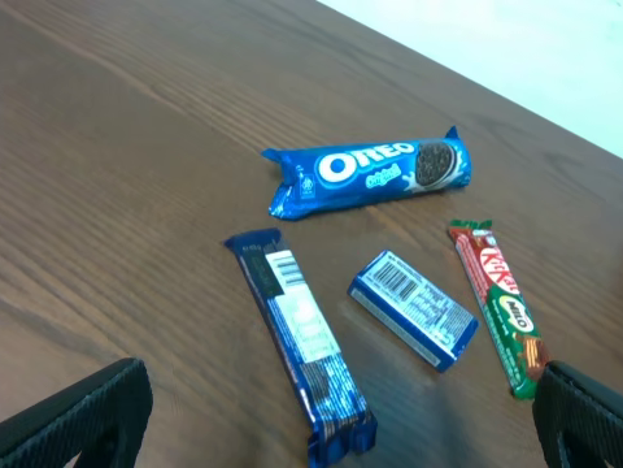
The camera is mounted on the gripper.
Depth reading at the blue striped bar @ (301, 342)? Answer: Roughly 8.8 in from the viewpoint.
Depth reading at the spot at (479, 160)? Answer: Roughly 16.8 in from the viewpoint.
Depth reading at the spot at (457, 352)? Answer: Roughly 9.4 in from the viewpoint.
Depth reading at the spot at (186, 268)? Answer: Roughly 10.2 in from the viewpoint.
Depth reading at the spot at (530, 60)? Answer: Roughly 21.0 in from the viewpoint.
